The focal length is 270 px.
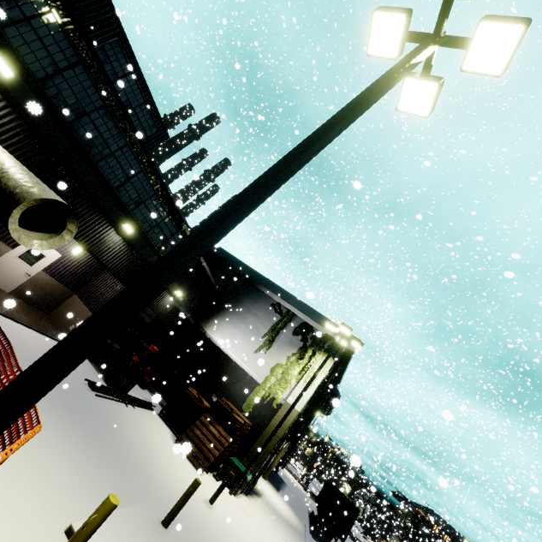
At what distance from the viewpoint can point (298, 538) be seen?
52.1ft

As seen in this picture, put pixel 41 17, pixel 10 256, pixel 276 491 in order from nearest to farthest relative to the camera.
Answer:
pixel 41 17, pixel 10 256, pixel 276 491

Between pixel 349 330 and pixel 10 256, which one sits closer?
pixel 10 256

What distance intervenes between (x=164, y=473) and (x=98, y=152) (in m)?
11.8

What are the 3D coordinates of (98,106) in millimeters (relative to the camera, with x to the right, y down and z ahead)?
(-5908, -5646, 9387)

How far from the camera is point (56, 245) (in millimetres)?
5465

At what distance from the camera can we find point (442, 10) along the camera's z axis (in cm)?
444

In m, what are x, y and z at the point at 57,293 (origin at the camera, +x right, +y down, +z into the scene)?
(-10.43, 1.09, 13.39)

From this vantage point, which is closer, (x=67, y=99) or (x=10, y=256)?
(x=67, y=99)

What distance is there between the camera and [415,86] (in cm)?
536

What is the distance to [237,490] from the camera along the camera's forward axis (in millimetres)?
13087

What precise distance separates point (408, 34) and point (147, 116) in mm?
12746

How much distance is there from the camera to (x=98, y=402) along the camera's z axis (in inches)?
399

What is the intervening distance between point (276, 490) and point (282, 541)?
1086 cm

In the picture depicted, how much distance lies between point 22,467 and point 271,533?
12.3 meters

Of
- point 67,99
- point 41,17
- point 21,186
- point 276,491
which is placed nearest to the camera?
point 21,186

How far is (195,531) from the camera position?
25.5 feet

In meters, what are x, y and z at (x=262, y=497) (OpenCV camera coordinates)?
(-0.53, 14.12, 17.15)

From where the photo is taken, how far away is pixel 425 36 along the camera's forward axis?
4786 mm

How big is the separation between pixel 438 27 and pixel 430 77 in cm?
75

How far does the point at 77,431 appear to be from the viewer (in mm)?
7524

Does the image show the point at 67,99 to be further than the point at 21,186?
Yes

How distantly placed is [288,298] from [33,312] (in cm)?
1399
